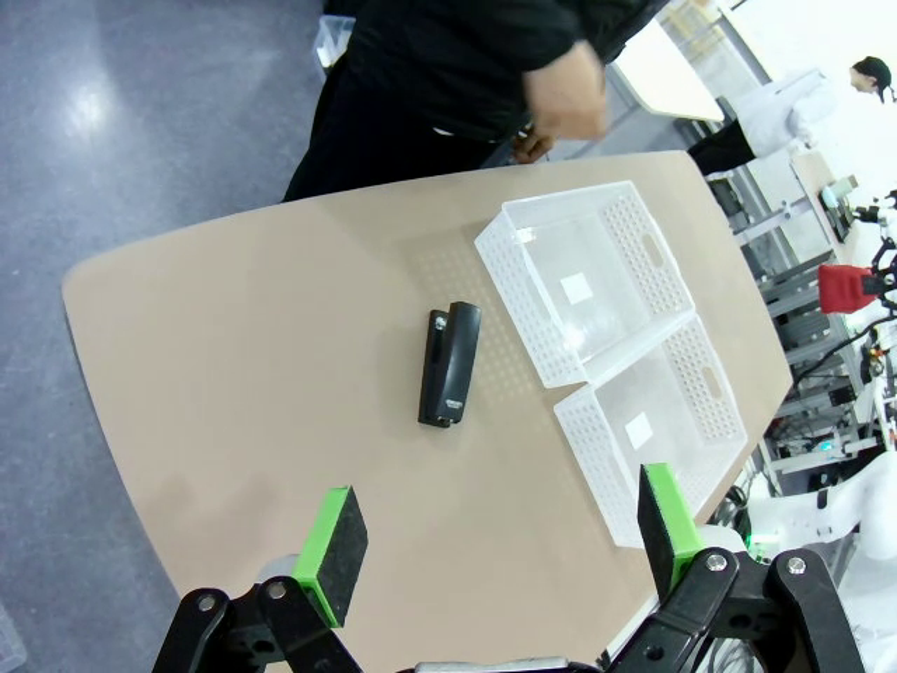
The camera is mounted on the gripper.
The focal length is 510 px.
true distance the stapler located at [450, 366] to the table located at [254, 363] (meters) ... 0.174
